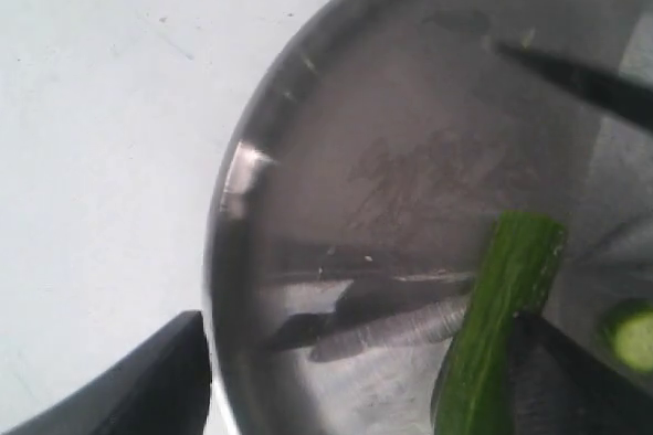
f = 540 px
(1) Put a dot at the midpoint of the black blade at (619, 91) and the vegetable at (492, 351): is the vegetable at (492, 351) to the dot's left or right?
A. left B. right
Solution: A.
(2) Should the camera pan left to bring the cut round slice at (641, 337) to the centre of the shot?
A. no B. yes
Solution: A.
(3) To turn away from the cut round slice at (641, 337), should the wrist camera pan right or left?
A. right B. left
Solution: B.
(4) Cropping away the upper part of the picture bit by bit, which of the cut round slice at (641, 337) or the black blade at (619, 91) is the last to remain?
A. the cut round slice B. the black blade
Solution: A.
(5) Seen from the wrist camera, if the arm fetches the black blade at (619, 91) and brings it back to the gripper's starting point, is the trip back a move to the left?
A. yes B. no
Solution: A.
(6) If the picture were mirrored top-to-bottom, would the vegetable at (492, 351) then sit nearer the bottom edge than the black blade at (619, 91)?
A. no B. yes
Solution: A.
